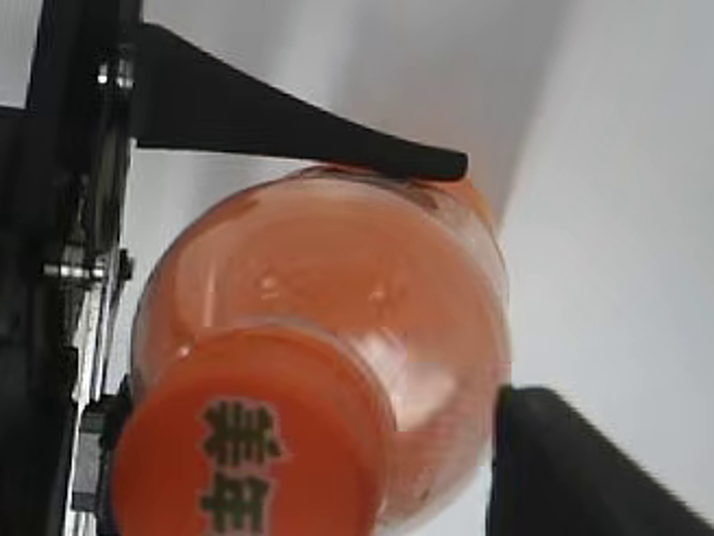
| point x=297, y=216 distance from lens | 0.16 m |
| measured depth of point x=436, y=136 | 0.35 m |
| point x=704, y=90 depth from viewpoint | 0.33 m |
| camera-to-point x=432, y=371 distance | 0.15 m |
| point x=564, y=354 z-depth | 0.35 m |
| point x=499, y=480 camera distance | 0.12 m |
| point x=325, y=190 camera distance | 0.17 m |
